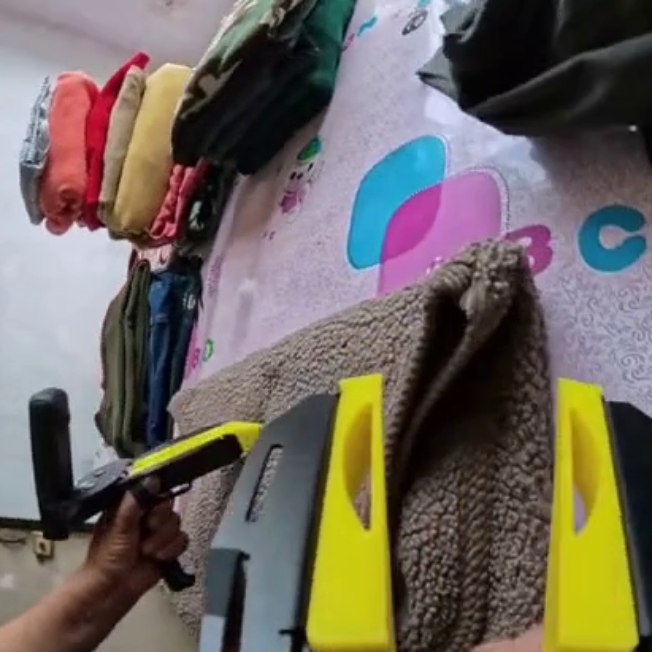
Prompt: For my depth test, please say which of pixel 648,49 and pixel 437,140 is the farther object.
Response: Pixel 437,140.

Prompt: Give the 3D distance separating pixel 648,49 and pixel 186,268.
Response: Roughly 921 mm in a straight line.

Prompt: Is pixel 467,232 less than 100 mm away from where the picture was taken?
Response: No.

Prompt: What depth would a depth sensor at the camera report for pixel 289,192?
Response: It's 630 mm away.

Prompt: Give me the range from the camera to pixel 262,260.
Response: The camera is 633 mm from pixel 262,260.

